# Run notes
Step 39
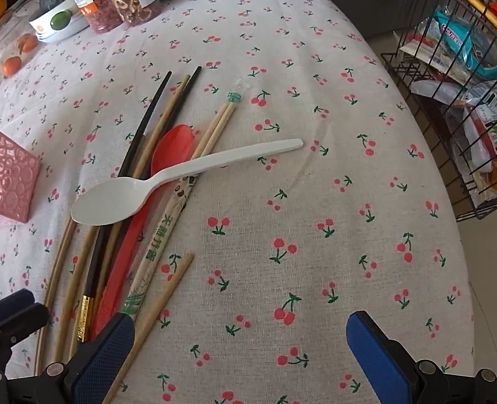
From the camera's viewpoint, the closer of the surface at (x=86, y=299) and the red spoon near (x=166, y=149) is the surface at (x=86, y=299).
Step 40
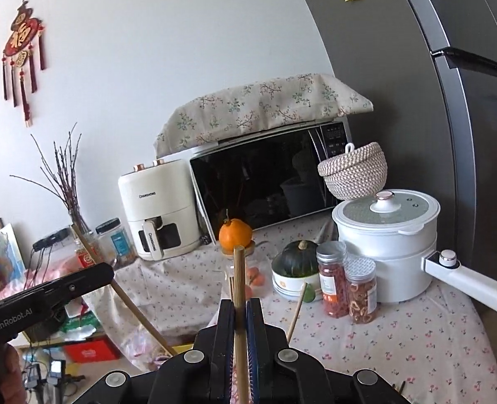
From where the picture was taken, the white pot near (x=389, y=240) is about 15.3 in away.
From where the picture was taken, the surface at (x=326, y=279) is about 17.5 in away.
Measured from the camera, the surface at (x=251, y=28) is 35.1 in away.
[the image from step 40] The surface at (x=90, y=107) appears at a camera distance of 34.2 in.
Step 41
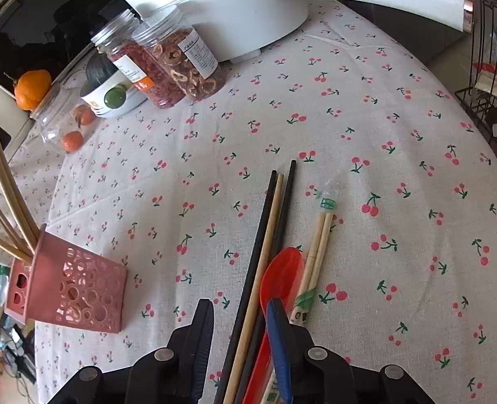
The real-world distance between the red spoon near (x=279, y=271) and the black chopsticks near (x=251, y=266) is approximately 1.0 in.
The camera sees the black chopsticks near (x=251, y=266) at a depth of 6.7 in.
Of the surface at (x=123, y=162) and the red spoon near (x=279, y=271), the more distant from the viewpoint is the surface at (x=123, y=162).
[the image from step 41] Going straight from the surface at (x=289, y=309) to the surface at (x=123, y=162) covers 11.0 in.
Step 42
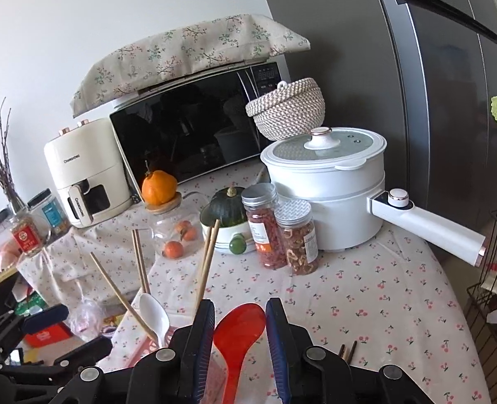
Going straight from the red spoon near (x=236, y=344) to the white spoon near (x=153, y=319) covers 7.2 in.
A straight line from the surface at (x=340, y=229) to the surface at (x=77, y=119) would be 36.2 in long.
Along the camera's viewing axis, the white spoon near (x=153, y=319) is 10.0 in out.
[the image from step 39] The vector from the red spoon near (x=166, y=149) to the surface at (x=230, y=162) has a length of 1.9 in.
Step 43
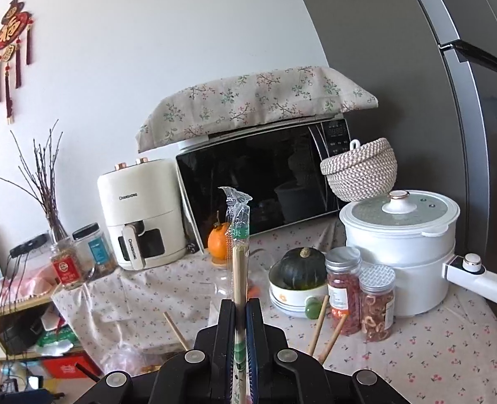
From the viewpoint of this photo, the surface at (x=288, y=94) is 22.8 in away.
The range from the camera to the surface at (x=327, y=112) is 23.3 in.
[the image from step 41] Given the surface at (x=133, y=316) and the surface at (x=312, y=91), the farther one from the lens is the surface at (x=312, y=91).
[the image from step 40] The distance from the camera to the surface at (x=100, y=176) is 36.4 in.
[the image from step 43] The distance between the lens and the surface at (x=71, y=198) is 32.3 in.
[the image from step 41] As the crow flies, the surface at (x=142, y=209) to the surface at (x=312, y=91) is 8.3 in.
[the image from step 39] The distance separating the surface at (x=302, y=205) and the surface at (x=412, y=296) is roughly 3.7 in.
